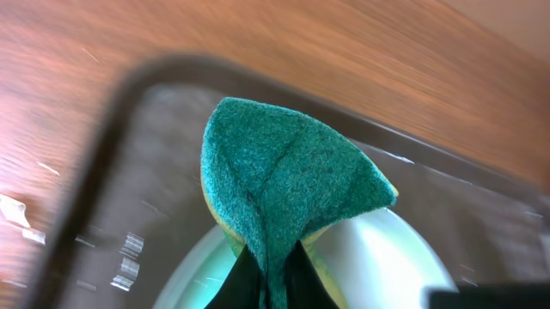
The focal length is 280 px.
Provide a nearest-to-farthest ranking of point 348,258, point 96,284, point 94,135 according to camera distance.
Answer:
point 96,284
point 94,135
point 348,258

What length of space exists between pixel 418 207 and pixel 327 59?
5.55 inches

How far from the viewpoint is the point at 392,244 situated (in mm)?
192

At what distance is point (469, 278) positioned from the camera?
216mm

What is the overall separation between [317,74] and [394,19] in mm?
150

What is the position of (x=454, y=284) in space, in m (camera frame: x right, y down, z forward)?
(0.134, 0.097, 0.208)

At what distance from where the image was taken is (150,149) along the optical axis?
150mm

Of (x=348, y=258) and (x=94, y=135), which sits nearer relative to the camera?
(x=94, y=135)

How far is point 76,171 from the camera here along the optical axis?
0.134 metres

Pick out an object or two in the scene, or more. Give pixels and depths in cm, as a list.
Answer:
- plate (387, 266): 18.4 cm
- folded sponge (284, 189): 8.8 cm

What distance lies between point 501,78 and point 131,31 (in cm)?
43.2

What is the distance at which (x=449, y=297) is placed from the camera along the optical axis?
16.5 cm

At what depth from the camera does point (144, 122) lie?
0.501 feet

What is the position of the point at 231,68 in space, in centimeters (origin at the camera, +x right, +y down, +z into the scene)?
(-2.9, -5.6, 18.0)

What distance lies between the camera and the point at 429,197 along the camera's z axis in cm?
22.7

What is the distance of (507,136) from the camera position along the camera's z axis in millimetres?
319

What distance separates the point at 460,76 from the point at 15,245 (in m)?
0.402

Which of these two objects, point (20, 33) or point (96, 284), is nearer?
point (96, 284)
